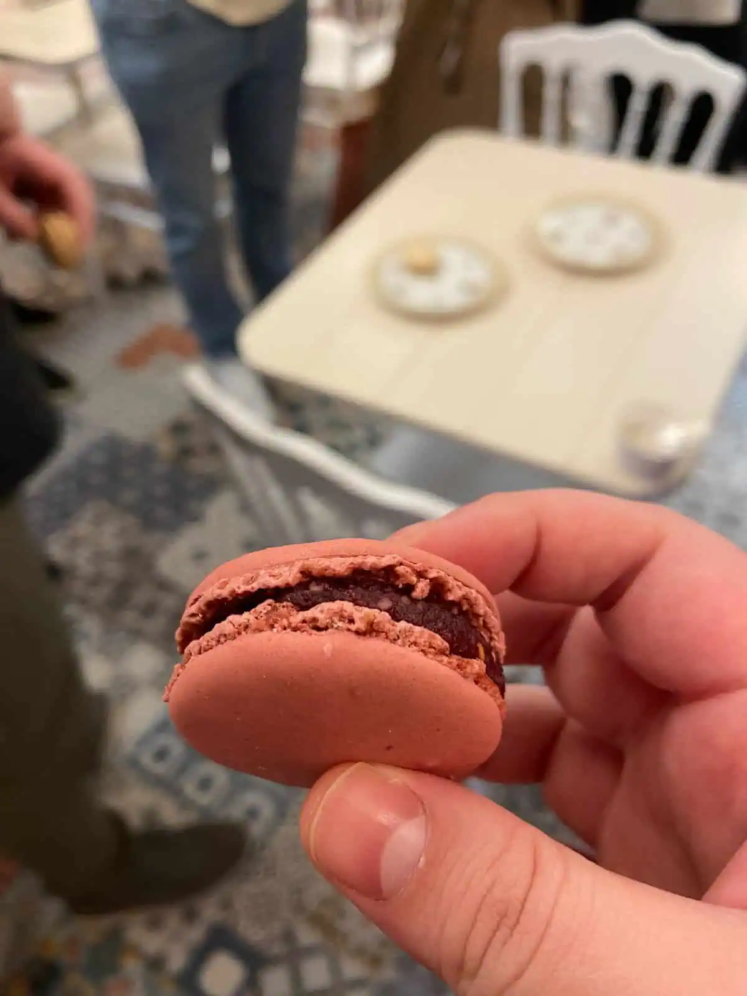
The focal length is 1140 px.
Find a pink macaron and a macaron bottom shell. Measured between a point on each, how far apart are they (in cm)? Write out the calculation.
Pink macaron: at (338, 662), depth ≈ 14.4 cm
Macaron bottom shell: at (331, 706), depth ≈ 14.8 cm
Offset across the image ≈ 0.6 cm
Depth offset = 14.8 - 14.4 = 0.4 cm
Total distance = sqrt(offset across the image^2 + depth offset^2) = sqrt(0.6^2 + 0.4^2) = 0.7 cm
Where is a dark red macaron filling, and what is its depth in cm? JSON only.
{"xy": [381, 601], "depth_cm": 15.6}
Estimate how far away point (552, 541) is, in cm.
19.1
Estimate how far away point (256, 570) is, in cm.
15.8
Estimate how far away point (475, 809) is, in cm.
15.8
